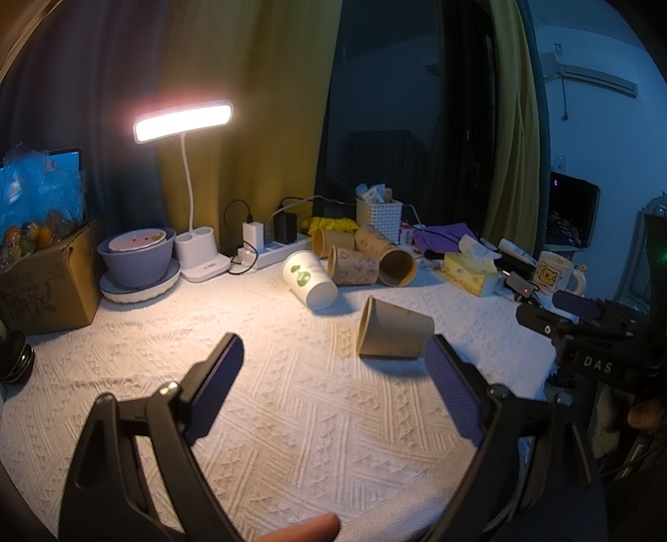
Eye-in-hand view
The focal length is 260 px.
- What is the position of the cup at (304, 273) expressed in the camera frame? Axes: x right, y down, z forward. Answer in cm.
= -4.3, 0.6, 37.9
- camera frame is x right, y down, z forward. where is the desk lamp, in cm?
= -26.8, -2.3, 46.5
